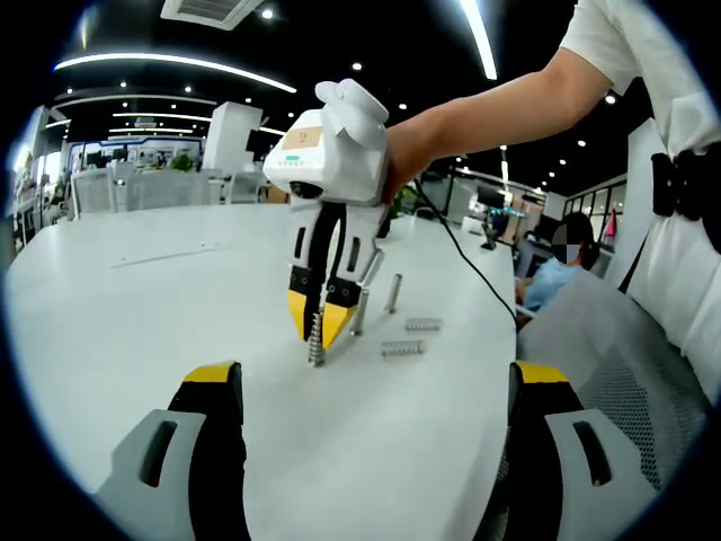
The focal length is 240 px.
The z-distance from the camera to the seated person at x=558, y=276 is 0.839 m.
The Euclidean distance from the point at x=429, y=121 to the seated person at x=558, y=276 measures 1.061 m.
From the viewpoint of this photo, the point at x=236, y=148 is 4.593 m away.
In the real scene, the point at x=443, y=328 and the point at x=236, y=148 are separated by 6.113 m, point to point.
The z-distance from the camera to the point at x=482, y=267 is 0.757 m.
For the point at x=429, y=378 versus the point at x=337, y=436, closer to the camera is the point at x=337, y=436.
